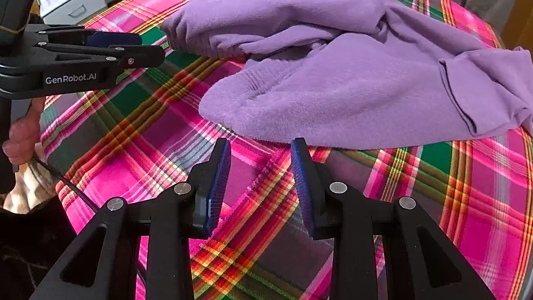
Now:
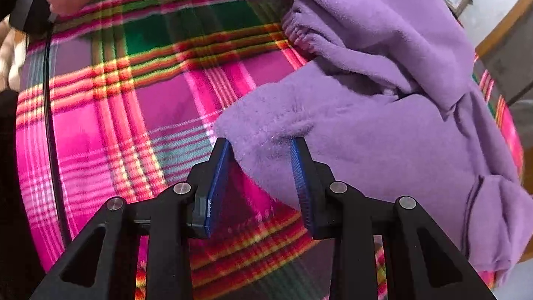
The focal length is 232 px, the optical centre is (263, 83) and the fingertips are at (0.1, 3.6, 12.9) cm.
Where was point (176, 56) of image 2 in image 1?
[158, 100]
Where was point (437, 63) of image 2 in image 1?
[340, 5]
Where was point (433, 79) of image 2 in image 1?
[345, 17]
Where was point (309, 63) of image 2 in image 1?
[249, 60]
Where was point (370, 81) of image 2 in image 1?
[297, 47]
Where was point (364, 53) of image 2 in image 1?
[279, 33]
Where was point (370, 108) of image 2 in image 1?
[308, 63]
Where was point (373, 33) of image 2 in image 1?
[275, 17]
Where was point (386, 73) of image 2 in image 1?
[304, 35]
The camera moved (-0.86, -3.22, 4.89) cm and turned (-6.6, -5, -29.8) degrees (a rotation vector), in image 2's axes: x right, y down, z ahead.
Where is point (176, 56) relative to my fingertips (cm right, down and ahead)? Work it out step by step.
Same point in image 1: (158, 100)
Lens distortion: too large to triangulate
Depth ≈ 14.8 cm
Right of the camera ≈ -5.9 cm
Down from the camera ≈ -1.8 cm
Offset = (right, down, depth) - fingertips = (-5.9, -1.8, 14.8) - (0.1, 3.6, 12.9) = (-6.0, -5.4, 1.9) cm
If I closed now, would that point be between the fingertips? no
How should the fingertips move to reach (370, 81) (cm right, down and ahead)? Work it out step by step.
Same point in image 1: (297, 47)
Lens distortion: small
Without the rotation = (297, 47) rotated by (6.6, 5, 29.8) degrees = (339, 47)
Parallax in y = 47 - 81 = -34 px
Pixels from centre = 47 - 83 = -36 px
Depth = (focal length * move down - pixels from centre * move ahead) / parallax = (232 * (-3.22) - (-36) * 4.89) / (-34) = (-747.04 - (-176.04)) / (-34) = -571 / (-34) = 16.8 cm
Right of the camera ≈ 8.4 cm
Down from the camera ≈ -0.2 cm
Offset = (right, down, depth) - fingertips = (8.4, -0.2, 16.8) - (0.1, 3.6, 12.9) = (8.3, -3.8, 3.9) cm
If I closed now, would that point be between the fingertips? no
